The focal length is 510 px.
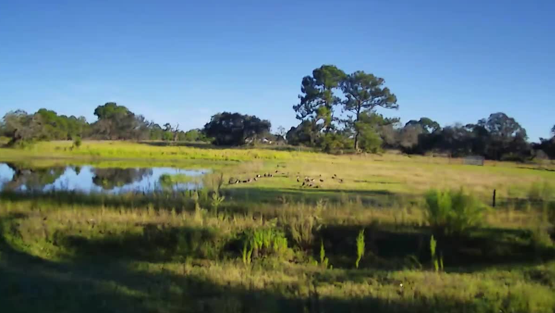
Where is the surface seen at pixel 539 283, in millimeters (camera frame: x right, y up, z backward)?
(4255, -2053, -8263)

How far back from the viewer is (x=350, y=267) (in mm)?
10545

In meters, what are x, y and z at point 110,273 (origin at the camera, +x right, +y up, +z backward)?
(-3.01, -2.10, -9.12)

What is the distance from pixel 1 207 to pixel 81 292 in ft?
25.4

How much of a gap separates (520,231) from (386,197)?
28.5ft

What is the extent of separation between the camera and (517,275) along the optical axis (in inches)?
345

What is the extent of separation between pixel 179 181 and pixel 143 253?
15.6m

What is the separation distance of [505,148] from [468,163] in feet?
52.4

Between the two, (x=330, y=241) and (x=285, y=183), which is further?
(x=285, y=183)

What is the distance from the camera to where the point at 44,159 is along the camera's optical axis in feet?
148

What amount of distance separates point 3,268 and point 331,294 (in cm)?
558

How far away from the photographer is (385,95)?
78.6 meters

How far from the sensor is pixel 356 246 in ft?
37.6

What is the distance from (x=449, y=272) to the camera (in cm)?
965

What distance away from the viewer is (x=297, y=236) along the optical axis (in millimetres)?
11717

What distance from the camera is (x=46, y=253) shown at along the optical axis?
1058cm

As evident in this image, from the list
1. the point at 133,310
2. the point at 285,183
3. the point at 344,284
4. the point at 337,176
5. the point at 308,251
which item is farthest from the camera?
the point at 337,176

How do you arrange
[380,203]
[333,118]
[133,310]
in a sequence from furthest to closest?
[333,118] → [380,203] → [133,310]

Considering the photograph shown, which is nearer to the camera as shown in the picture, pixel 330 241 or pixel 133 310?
pixel 133 310

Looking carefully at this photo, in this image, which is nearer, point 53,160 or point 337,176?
point 337,176

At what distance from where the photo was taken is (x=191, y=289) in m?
8.25

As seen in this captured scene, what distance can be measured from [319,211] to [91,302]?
7435 millimetres

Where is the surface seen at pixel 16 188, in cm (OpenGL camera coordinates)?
(-1054, -130, -2041)
